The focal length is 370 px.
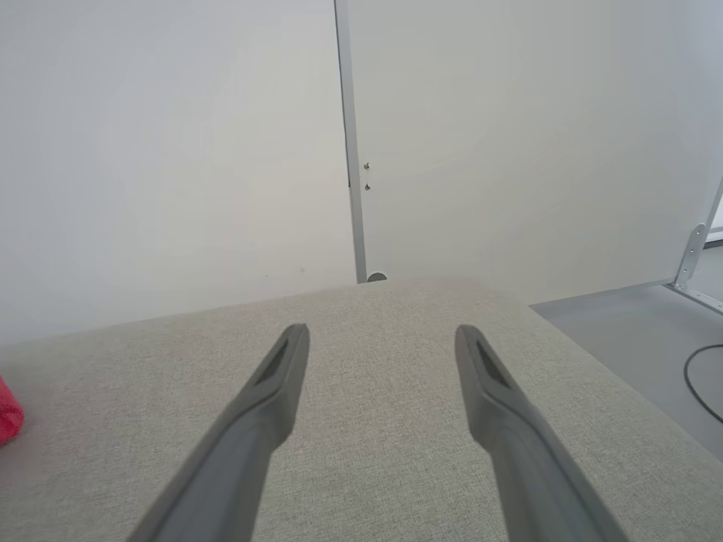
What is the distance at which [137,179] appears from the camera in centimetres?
55.1

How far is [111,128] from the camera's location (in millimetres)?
518

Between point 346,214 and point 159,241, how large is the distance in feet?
0.98

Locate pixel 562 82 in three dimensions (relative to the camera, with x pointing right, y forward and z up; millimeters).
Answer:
(370, 667, 348)

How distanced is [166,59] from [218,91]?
0.07 m

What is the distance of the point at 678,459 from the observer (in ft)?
0.81

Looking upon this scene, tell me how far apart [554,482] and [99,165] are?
0.65m

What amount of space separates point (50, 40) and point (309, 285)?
1.601 ft

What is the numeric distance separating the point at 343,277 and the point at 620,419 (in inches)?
19.30

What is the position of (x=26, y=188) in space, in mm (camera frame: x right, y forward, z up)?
(-463, 521, 114)

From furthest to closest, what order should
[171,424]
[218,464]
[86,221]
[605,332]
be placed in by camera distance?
[605,332] → [86,221] → [171,424] → [218,464]

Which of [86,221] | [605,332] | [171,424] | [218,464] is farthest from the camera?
[605,332]

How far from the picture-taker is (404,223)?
71.5cm

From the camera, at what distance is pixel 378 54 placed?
23.07 inches

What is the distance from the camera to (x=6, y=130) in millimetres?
488

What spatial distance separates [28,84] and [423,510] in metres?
0.65

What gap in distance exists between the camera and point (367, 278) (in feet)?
2.45

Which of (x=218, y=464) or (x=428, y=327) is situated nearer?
(x=218, y=464)

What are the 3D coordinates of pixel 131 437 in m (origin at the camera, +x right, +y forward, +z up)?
(-0.170, 0.279, -0.123)

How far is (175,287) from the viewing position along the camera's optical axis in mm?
628

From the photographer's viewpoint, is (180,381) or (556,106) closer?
(180,381)

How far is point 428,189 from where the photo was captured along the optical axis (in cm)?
69.7

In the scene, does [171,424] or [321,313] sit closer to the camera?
[171,424]
